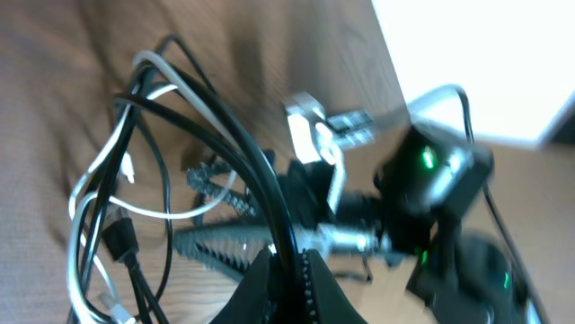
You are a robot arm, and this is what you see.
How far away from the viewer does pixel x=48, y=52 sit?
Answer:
16.6 centimeters
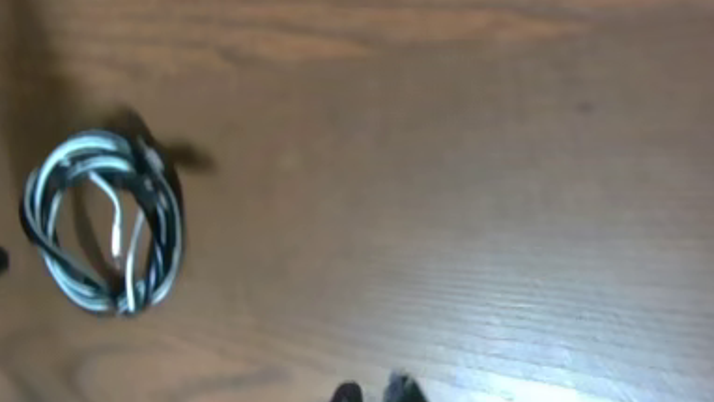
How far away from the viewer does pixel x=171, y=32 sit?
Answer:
37.9 centimeters
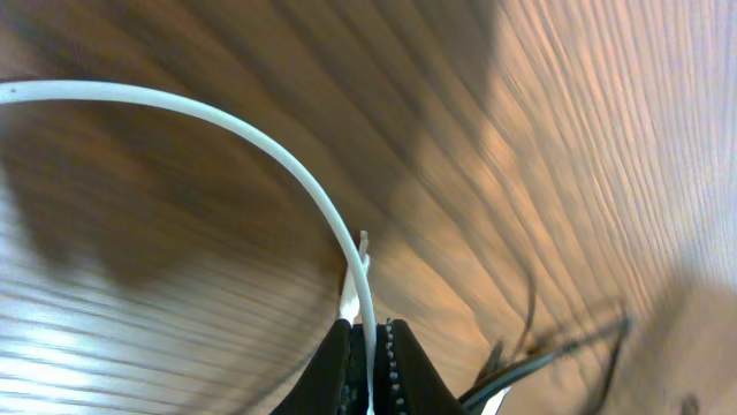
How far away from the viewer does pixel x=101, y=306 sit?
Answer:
8.1 centimeters
